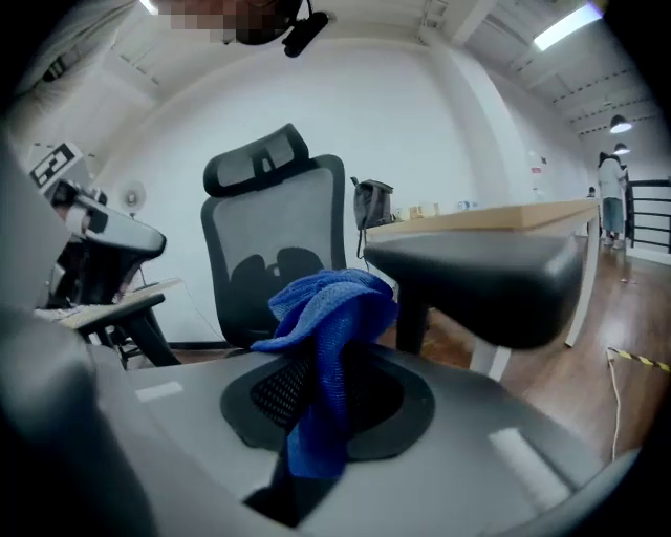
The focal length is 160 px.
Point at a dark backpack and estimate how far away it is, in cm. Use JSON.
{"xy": [371, 194], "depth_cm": 82.2}
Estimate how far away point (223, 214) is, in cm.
44.5
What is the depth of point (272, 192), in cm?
43.2
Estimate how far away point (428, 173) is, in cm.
96.5
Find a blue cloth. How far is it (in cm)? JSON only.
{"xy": [333, 318], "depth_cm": 9.7}
